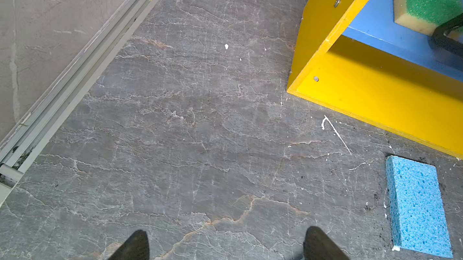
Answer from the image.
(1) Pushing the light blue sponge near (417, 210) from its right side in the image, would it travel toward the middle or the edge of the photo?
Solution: The middle
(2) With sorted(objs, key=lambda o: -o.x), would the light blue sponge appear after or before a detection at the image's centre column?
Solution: Before
